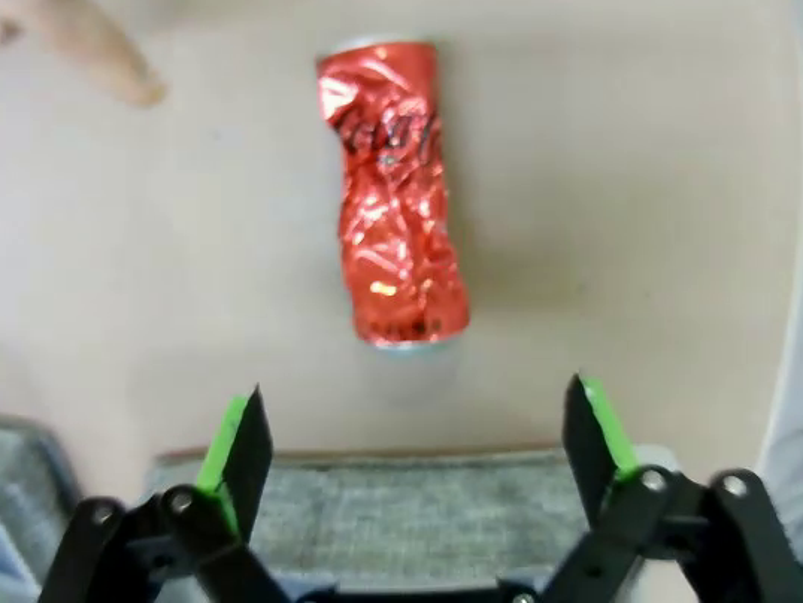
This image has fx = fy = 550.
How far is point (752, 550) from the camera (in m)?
0.069
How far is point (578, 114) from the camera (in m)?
0.238
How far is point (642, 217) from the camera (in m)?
0.243
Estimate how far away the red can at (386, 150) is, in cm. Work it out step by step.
Real size ≈ 11.8 cm
Opposite edges: (372, 44), (412, 343)
Size in the image = √((412 − 372)² + (343 − 44)²) = 302 px
Depth = focal length × real size ÷ size in the image = 550 × 11.8 ÷ 302 = 21.5 cm
